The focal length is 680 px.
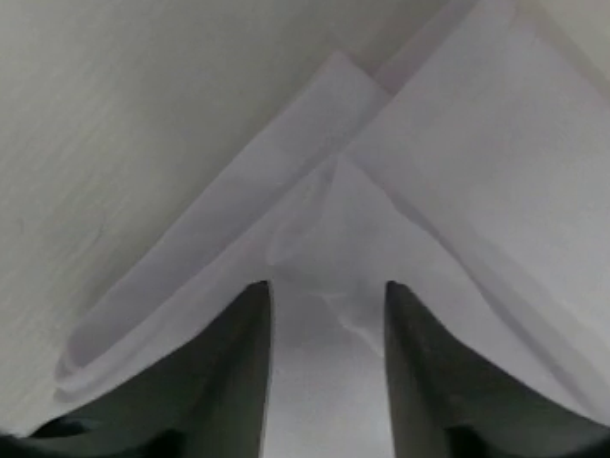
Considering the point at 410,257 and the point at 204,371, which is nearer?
the point at 204,371

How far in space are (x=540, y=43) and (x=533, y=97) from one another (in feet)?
0.042

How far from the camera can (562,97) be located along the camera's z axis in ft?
0.550

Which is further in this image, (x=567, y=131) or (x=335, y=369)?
(x=335, y=369)

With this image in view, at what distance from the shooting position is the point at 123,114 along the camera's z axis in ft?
0.559

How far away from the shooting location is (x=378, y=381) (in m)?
0.194

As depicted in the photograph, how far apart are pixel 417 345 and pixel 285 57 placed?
0.081 meters

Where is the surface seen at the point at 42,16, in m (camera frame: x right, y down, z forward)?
(-0.063, -0.051, 0.164)

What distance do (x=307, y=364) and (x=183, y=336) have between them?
0.116ft

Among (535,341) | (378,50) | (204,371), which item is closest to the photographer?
(204,371)

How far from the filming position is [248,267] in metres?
0.183

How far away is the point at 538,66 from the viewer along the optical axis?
166mm

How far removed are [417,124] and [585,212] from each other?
0.051 m

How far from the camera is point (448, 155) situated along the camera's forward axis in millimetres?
171

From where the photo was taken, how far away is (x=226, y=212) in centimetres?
17.7

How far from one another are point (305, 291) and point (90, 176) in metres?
0.064

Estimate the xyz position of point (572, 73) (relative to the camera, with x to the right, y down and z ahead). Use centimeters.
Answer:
(6.6, -3.9, 16.6)

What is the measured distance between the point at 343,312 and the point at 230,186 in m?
0.047

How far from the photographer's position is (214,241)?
180mm

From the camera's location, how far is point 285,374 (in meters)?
0.194

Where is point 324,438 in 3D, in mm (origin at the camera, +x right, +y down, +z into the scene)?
(5, 61, 200)

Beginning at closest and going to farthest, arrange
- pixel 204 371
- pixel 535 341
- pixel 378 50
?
pixel 204 371 → pixel 378 50 → pixel 535 341
